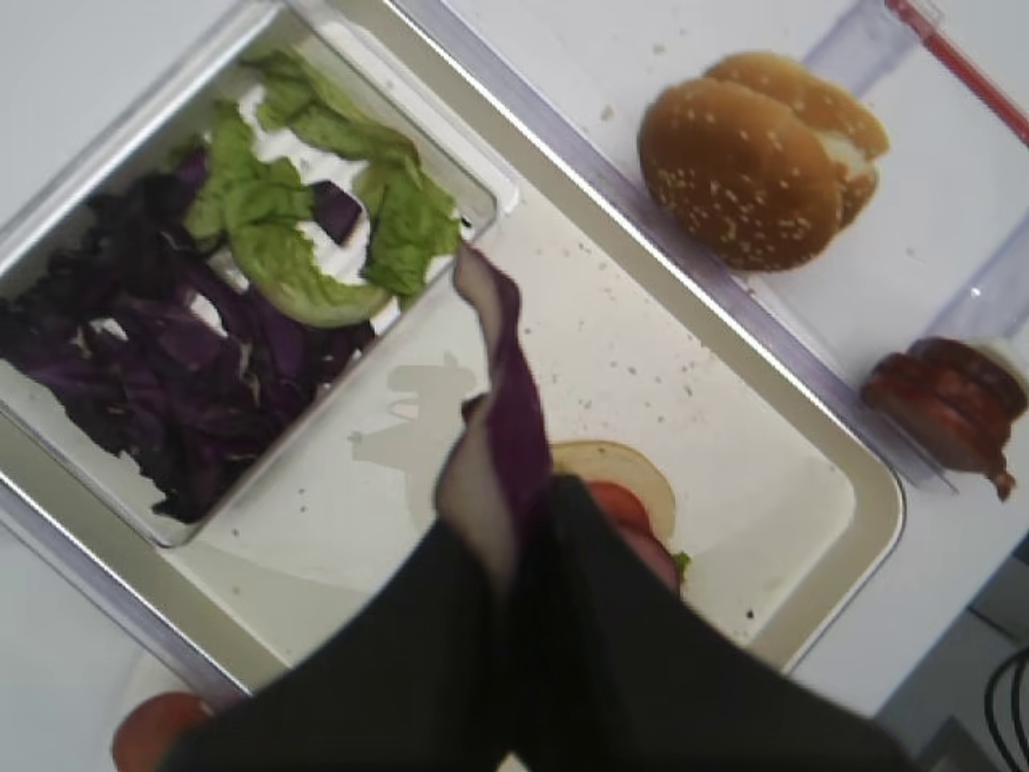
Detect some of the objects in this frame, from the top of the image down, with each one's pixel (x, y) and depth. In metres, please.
1. red plastic stick: [978, 82], 0.386 m
2. green lettuce leaf: [301, 98], 0.348 m
3. clear plastic container: [180, 106], 0.329 m
4. sesame burger bun: [851, 134], 0.300 m
5. shredded purple cabbage: [192, 171], 0.340 m
6. sesame burger bun: [740, 172], 0.291 m
7. clear plastic container: [955, 174], 0.384 m
8. green lettuce leaf: [259, 206], 0.336 m
9. green lettuce leaf: [415, 224], 0.341 m
10. red tomato: [618, 502], 0.338 m
11. metal tray: [783, 513], 0.371 m
12. red tomato: [142, 740], 0.290 m

